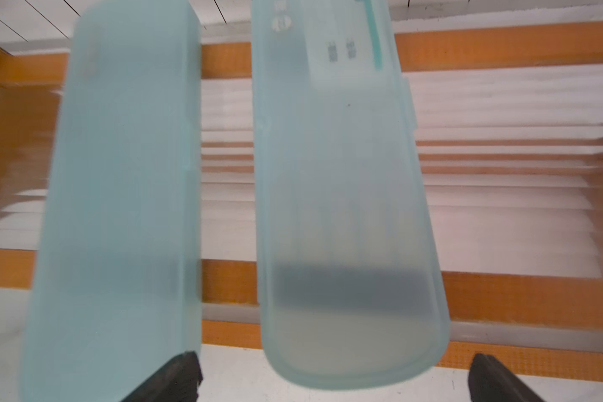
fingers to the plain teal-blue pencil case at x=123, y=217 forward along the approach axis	5 centimeters
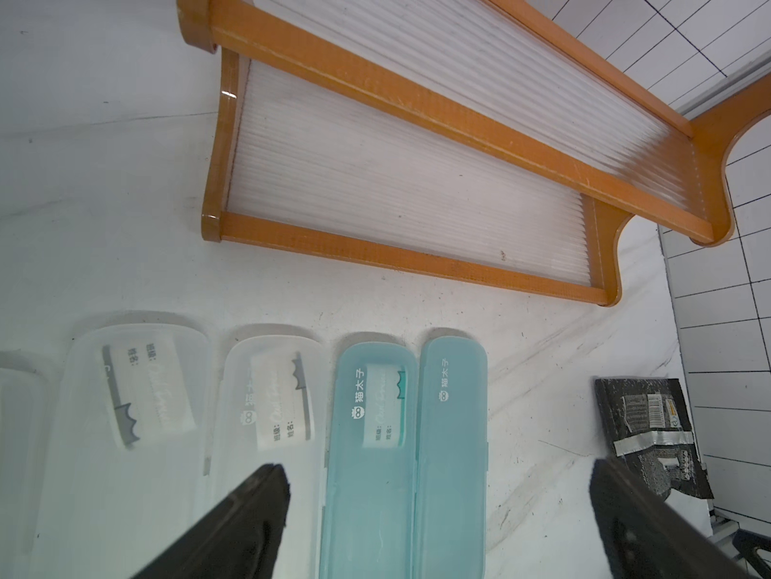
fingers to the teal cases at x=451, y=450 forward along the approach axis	15 centimeters
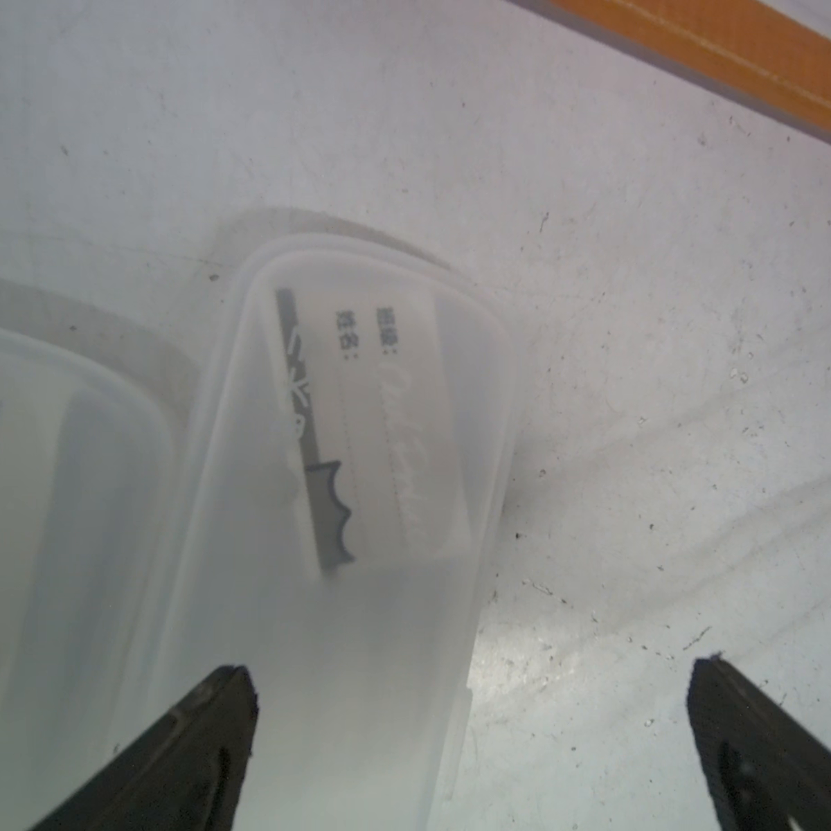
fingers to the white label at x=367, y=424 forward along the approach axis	4 centimeters
